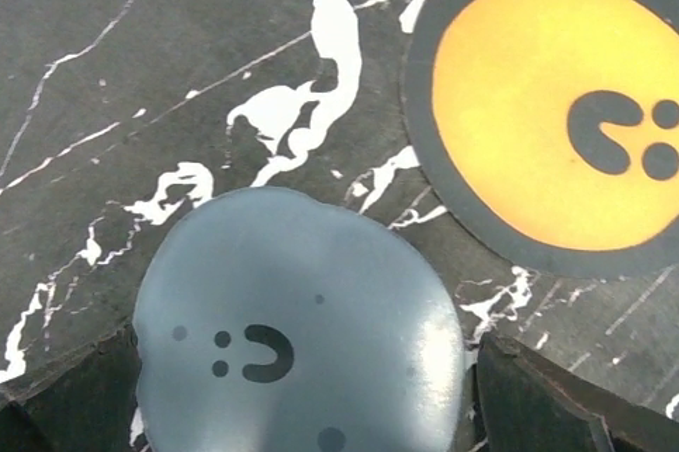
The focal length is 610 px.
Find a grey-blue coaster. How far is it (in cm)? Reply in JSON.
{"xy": [297, 329], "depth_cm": 15.1}
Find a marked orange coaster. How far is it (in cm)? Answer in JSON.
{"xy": [575, 111], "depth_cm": 15.5}
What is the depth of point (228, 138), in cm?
15.9
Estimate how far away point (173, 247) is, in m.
0.154
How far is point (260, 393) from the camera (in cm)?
15.0
